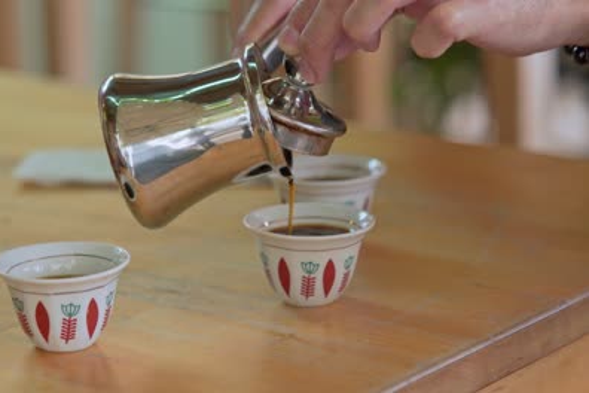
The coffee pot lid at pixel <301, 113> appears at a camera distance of 100.4 centimetres.
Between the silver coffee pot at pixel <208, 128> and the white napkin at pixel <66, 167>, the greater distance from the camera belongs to the white napkin.
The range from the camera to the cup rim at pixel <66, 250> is 100.2 centimetres.
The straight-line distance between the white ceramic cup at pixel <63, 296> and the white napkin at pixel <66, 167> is 34.3 centimetres.
